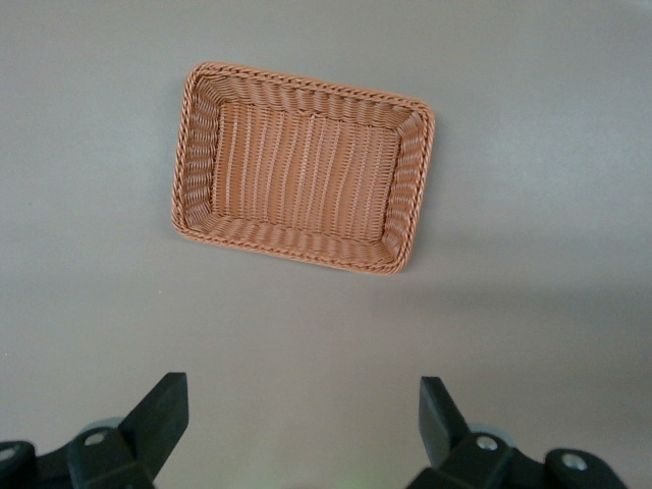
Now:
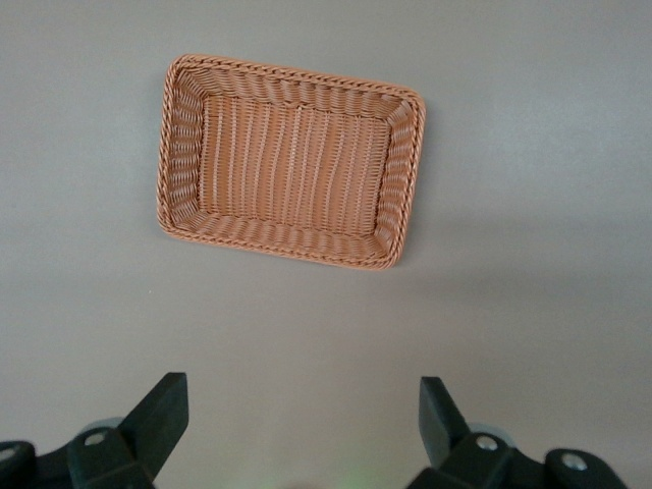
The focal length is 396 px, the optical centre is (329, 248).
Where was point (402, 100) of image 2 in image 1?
[413, 111]
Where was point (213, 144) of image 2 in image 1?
[227, 149]
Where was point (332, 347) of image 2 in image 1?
[337, 351]
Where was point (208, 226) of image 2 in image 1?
[220, 228]
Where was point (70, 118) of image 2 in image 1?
[90, 120]
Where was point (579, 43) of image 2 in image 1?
[582, 62]
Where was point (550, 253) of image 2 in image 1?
[552, 263]
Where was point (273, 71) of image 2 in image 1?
[289, 81]
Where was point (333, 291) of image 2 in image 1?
[340, 296]
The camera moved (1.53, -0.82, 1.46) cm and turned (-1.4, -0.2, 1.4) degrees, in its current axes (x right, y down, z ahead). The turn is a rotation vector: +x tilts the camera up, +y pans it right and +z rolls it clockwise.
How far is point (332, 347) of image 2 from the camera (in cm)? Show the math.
In image 1: (337, 351)
Lens distortion: small
Corrected for the turn = (337, 351) rotated by (1.4, 0.2, -1.4) degrees = (341, 341)
Disparity in x = 341 − 332 = 9 px, too small to triangulate
Depth ≈ 64.0 cm
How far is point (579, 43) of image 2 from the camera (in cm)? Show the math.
In image 1: (582, 62)
Lens distortion: small
Corrected for the turn = (582, 62) rotated by (1.4, 0.2, -1.4) degrees = (582, 43)
Disparity in x = 582 − 579 = 3 px, too small to triangulate
Depth ≈ 54.6 cm
